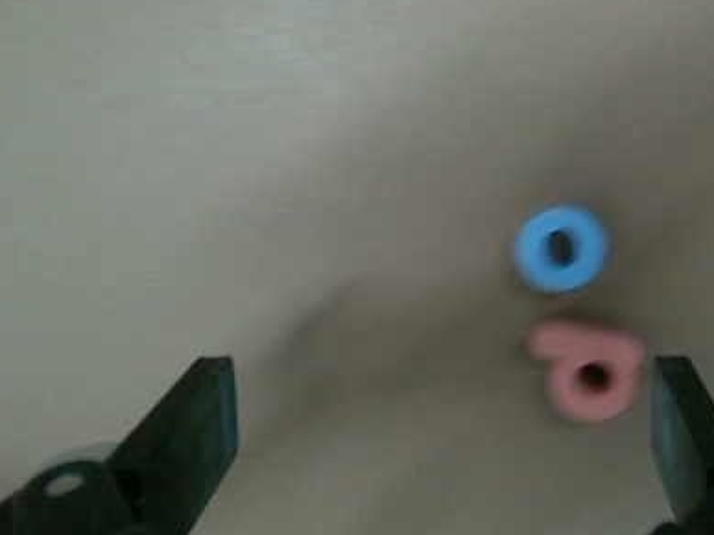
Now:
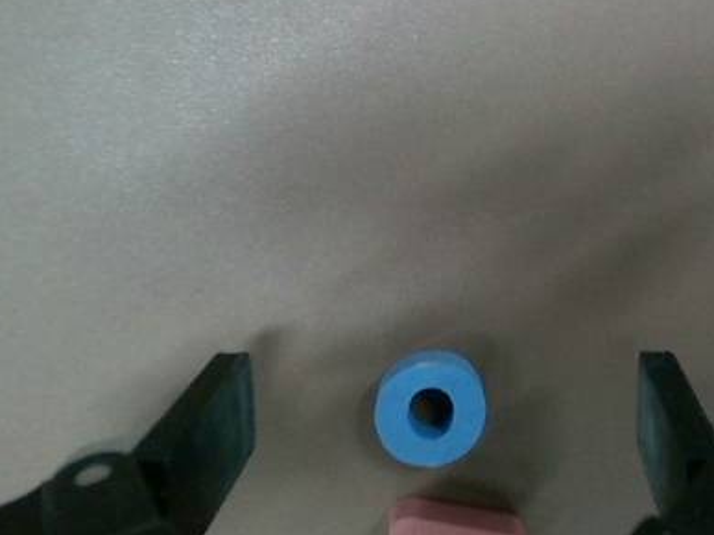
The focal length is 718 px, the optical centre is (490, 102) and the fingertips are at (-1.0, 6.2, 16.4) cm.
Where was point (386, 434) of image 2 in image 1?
[527, 270]
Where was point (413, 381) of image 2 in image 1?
[541, 227]
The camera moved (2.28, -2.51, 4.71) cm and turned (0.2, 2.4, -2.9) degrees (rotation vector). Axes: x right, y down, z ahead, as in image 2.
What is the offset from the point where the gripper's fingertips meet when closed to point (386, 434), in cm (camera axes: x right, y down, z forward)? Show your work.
In image 1: (527, 270)
Lens distortion: small
Without the rotation = (527, 270) rotated by (-0.2, -2.4, 2.9) degrees = (488, 273)
Disparity in y = 273 - 434 = -161 px
Pixels from centre = 273 - 102 = 171 px
Depth = (focal length × move down - pixels from centre × move ahead) / disparity = (718 × (-2.51) - 171 × 4.71) / (-161) = (-1802.18 - 805.41) / (-161) = -2607.59 / (-161) = 16.2 cm
Right of the camera = (x - centre x) × depth / focal length = (386 - 490) × 16.2 / 718 = -2.3 cm
Down from the camera = (y - centre y) × depth / focal length = (434 - 102) × 16.2 / 718 = 7.5 cm
From the fingertips = (right, down, depth) - fingertips = (-2.3, 7.5, 16.2) - (-1.0, 6.2, 16.4) = (-1.3, 1.3, -0.2) cm
Would the fingertips close on that exact spot? maybe
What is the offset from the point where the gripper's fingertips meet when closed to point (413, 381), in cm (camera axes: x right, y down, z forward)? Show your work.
In image 1: (541, 227)
Lens distortion: small
Without the rotation = (541, 227) rotated by (-0.2, -2.4, 2.9) degrees = (504, 231)
Disparity in y = 231 - 381 = -150 px
Pixels from centre = 231 - 102 = 129 px
Depth = (focal length × move down - pixels from centre × move ahead) / disparity = (718 × (-2.51) - 129 × 4.71) / (-150) = (-1802.18 - 607.59) / (-150) = -2409.77 / (-150) = 16.1 cm
Right of the camera = (x - centre x) × depth / focal length = (413 - 490) × 16.1 / 718 = -1.7 cm
Down from the camera = (y - centre y) × depth / focal length = (381 - 102) × 16.1 / 718 = 6.3 cm
From the fingertips = (right, down, depth) - fingertips = (-1.7, 6.3, 16.1) - (-1.0, 6.2, 16.4) = (-0.7, 0.1, -0.3) cm
Would the fingertips close on that exact spot? yes
